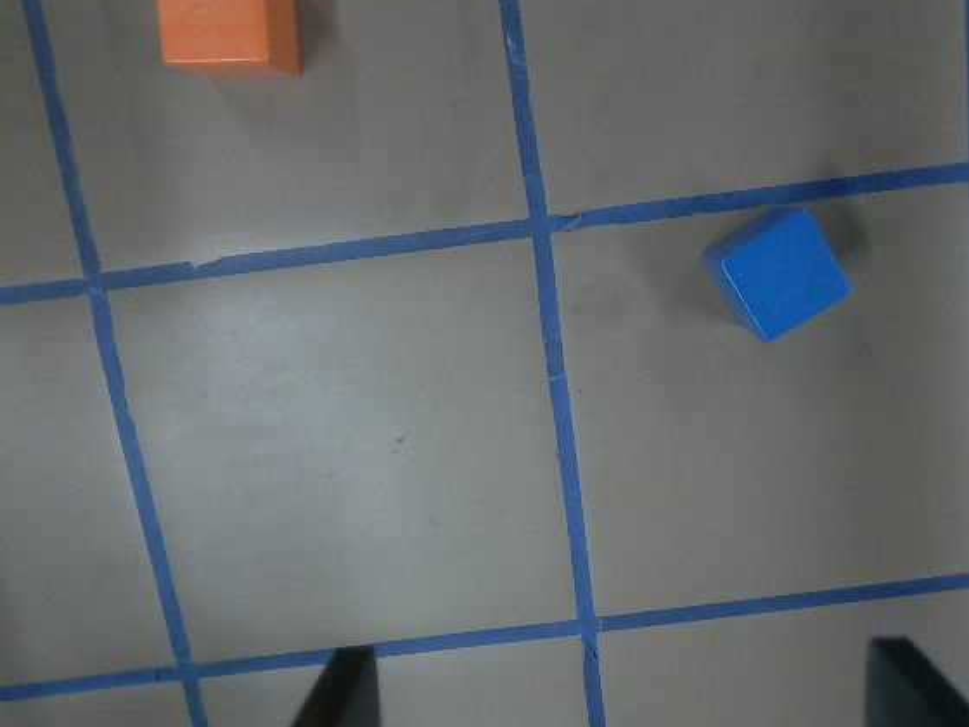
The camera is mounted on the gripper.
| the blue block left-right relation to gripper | right |
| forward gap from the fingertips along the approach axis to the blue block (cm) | 24.2 |
